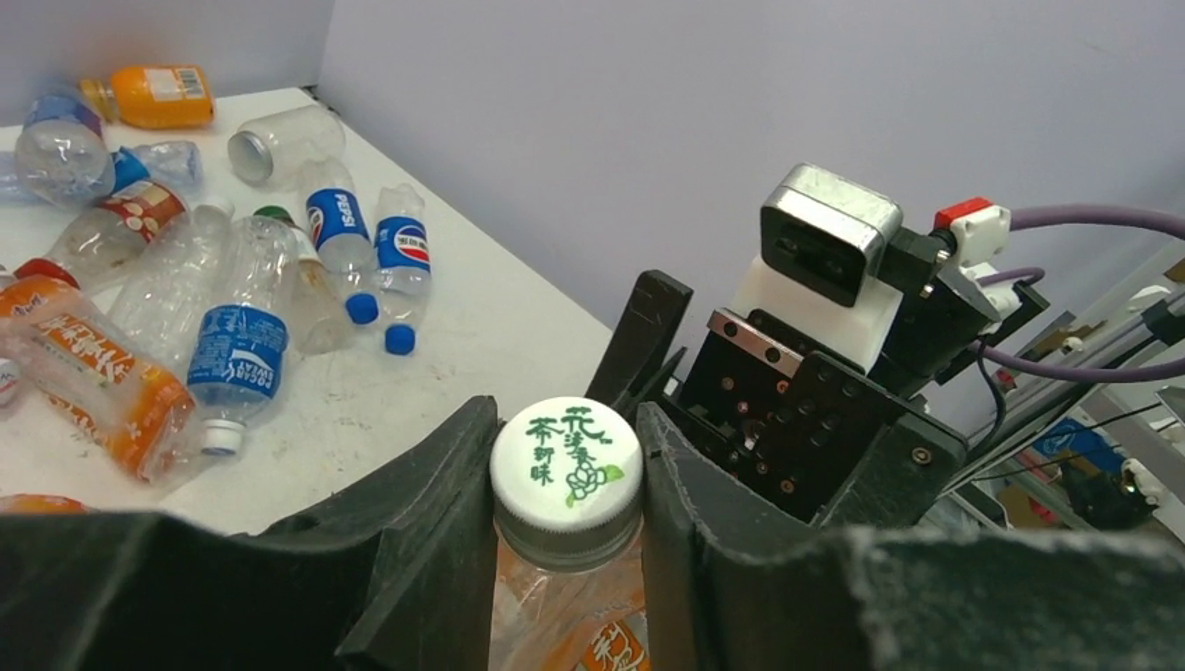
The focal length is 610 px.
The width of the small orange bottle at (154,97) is 0.064 meters.
